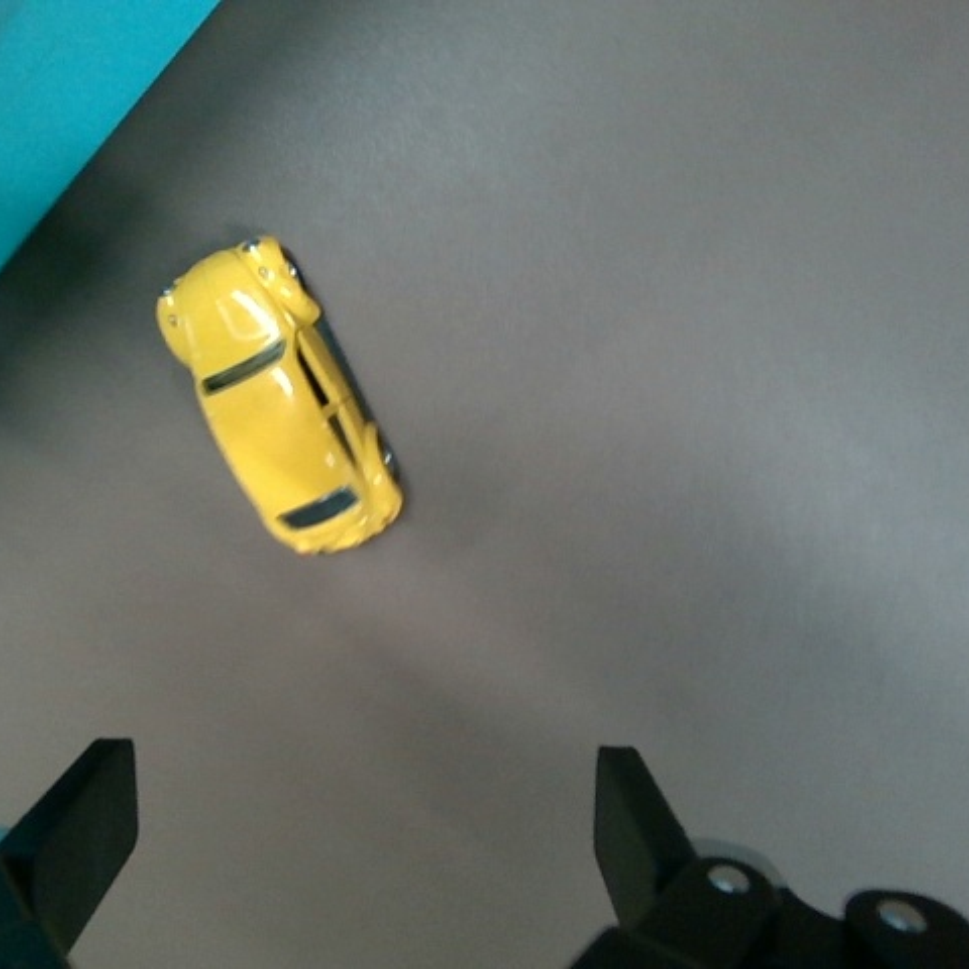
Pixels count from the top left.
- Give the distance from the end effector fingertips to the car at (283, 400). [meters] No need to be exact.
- 0.12 m.
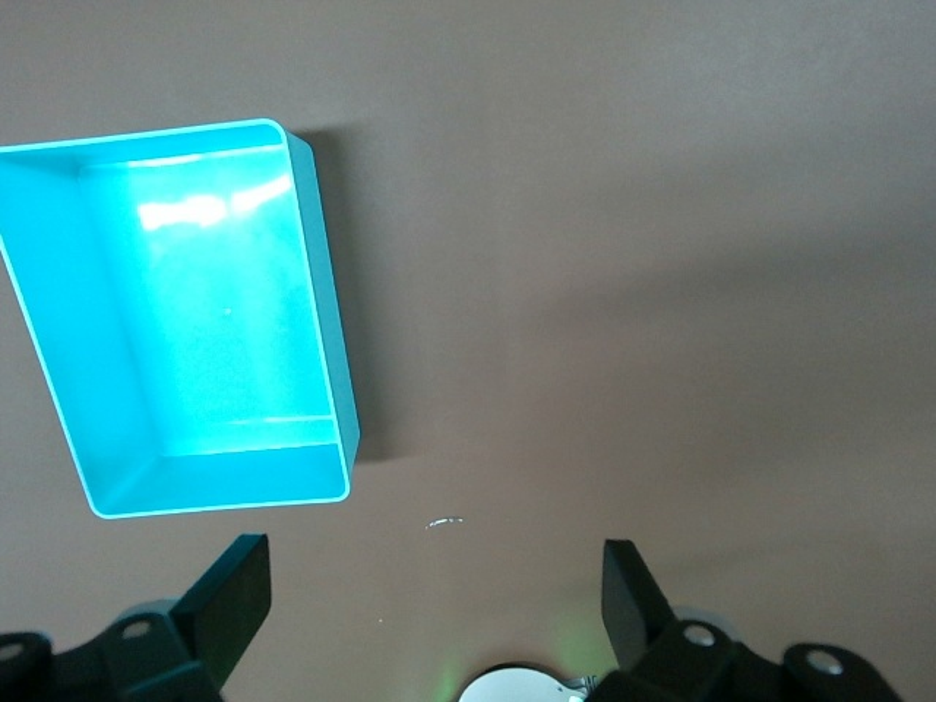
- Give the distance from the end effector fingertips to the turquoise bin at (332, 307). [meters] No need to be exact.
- 0.40 m.
